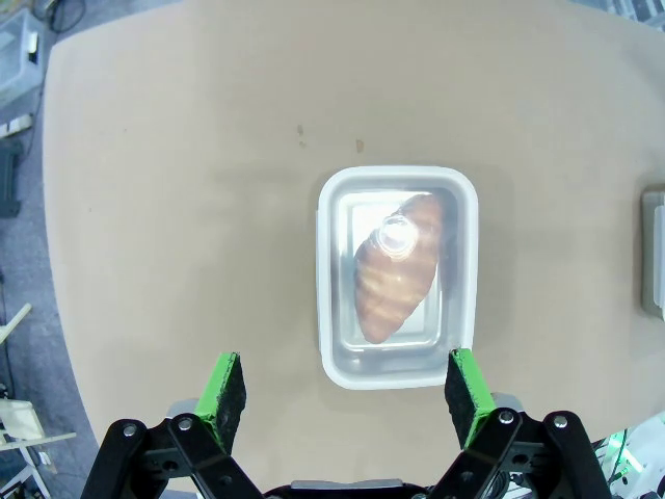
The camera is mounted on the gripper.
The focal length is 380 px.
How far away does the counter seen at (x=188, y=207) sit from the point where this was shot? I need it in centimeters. roughly 35.4 centimeters
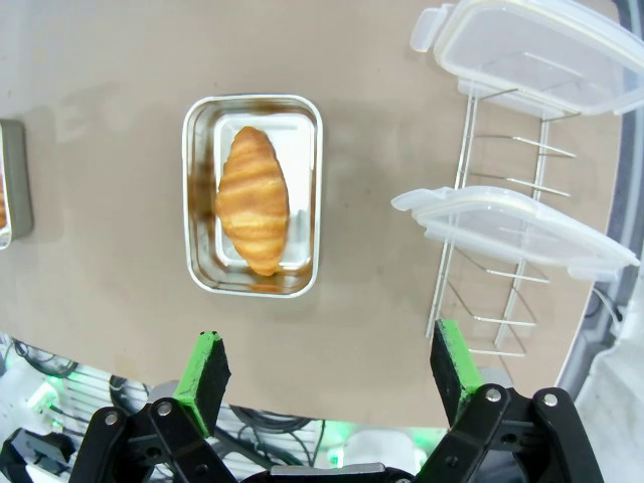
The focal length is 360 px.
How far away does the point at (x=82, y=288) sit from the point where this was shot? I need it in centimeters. roughly 42.2 centimeters
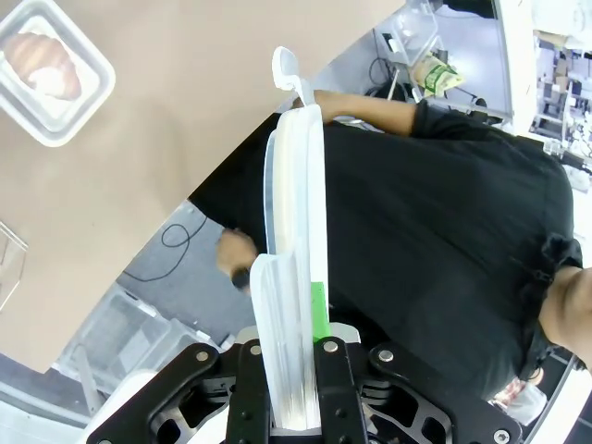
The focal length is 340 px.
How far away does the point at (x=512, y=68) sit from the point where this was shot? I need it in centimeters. roughly 143.9 centimeters
